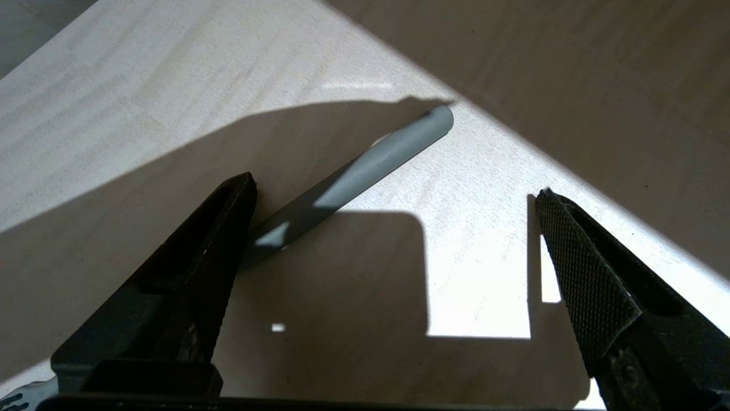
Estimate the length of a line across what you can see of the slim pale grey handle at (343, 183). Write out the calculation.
Physical size ≈ 1.1 cm
Opposite edges: (335, 171), (353, 198)
Size in the image = √((353 - 335)² + (198 - 171)²) = 32 px
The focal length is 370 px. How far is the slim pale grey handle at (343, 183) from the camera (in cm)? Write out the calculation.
Depth = focal length · physical size / size in the image = 370 · 1.1 / 32 = 12.7 cm
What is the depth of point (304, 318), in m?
0.127
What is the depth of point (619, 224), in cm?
13.6
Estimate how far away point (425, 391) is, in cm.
12.3
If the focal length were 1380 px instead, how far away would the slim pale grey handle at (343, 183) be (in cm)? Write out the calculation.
Depth = focal length · physical size / size in the image = 1380 · 1.1 / 32 = 47.4 cm
